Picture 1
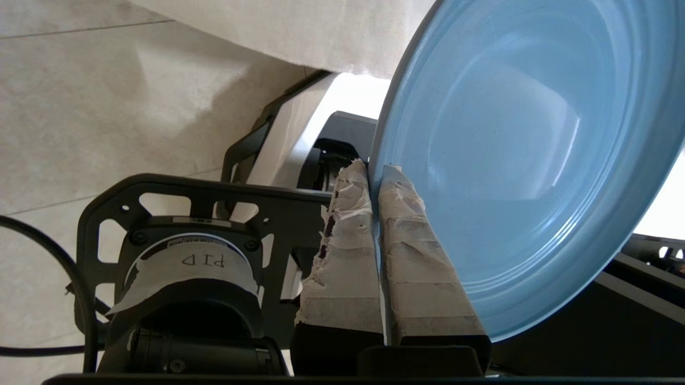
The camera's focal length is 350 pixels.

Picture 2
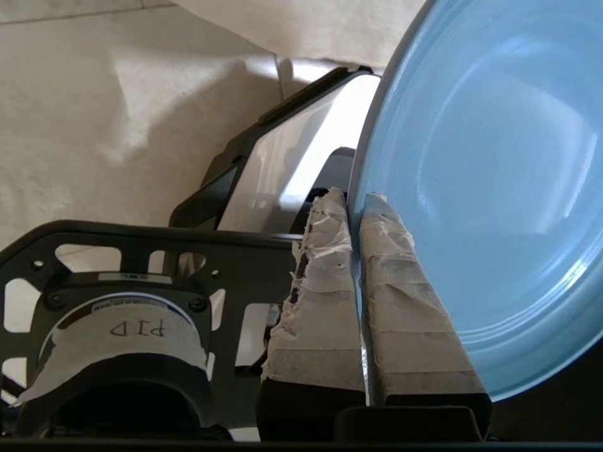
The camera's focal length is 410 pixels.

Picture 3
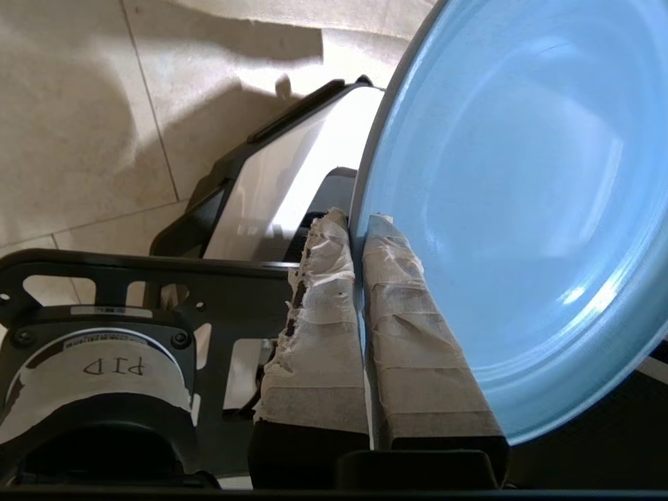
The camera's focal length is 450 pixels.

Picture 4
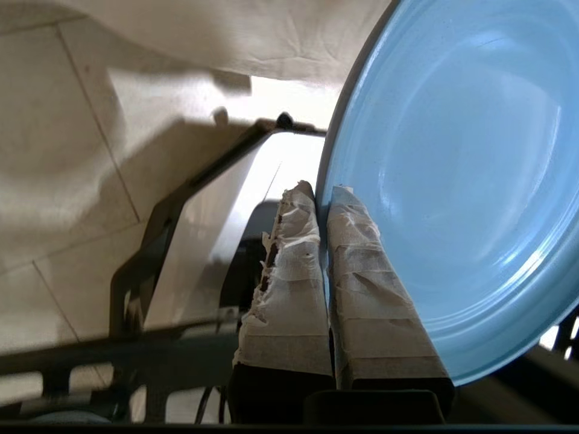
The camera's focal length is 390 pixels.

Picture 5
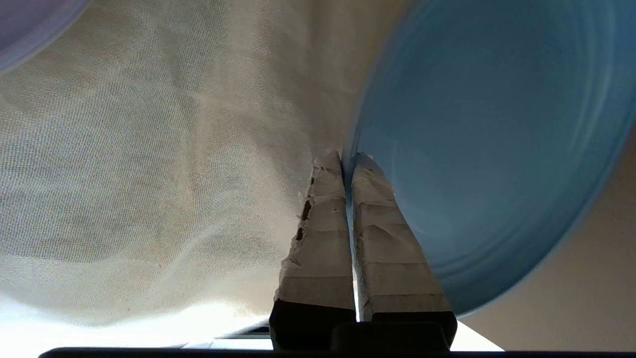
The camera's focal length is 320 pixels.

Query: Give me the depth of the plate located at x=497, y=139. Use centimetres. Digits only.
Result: 19.1
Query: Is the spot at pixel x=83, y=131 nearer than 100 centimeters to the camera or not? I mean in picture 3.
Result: Yes.
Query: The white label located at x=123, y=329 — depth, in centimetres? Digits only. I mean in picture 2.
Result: 21.7
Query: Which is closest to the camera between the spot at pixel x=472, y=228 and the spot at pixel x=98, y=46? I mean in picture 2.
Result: spot at pixel x=472, y=228
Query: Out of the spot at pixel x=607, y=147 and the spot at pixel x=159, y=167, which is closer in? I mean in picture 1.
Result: spot at pixel x=607, y=147
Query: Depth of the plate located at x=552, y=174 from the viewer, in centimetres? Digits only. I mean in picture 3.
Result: 18.8
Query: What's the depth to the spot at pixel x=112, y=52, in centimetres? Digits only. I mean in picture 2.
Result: 60.6
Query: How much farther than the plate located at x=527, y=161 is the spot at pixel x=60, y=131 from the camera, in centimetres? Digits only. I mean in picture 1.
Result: 53.0
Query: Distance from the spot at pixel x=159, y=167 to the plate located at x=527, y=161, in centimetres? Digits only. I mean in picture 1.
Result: 82.5
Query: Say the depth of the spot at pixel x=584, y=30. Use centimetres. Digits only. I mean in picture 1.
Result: 16.7
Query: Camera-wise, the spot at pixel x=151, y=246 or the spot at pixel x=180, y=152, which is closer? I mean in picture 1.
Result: spot at pixel x=151, y=246
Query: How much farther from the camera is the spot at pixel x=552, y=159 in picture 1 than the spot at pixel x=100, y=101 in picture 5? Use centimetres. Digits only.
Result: 8.3
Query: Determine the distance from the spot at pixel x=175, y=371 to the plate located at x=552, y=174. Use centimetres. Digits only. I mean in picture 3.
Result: 21.2
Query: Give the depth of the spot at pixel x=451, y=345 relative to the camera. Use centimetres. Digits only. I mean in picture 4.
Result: 20.5
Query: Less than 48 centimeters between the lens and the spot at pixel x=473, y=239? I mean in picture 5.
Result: Yes.
